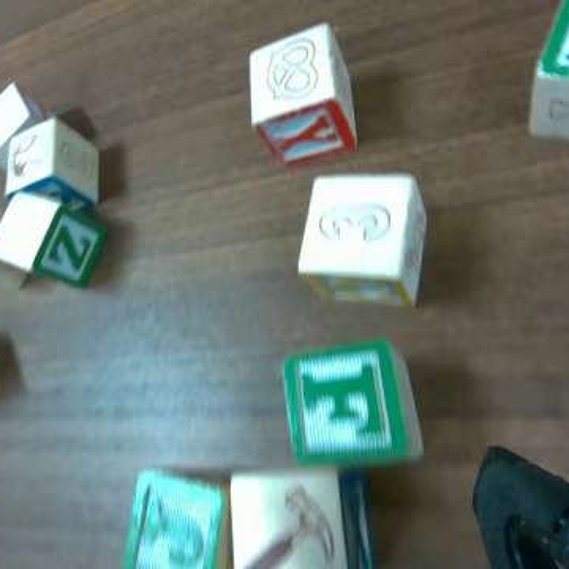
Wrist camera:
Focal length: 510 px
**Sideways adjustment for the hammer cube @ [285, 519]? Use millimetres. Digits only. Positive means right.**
14

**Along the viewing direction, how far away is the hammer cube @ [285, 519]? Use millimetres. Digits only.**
130

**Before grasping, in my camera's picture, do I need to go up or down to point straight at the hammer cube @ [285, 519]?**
down

